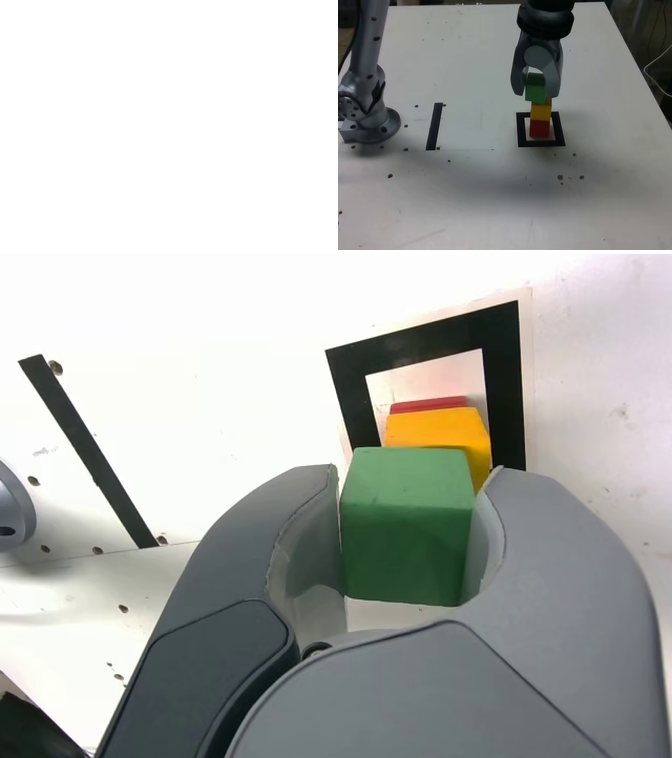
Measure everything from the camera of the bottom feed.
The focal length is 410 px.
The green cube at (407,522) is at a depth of 0.109 m.
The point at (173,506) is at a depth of 0.296 m.
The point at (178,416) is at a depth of 0.256 m.
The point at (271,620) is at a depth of 0.073 m.
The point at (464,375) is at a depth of 0.216 m.
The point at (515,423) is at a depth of 0.225 m.
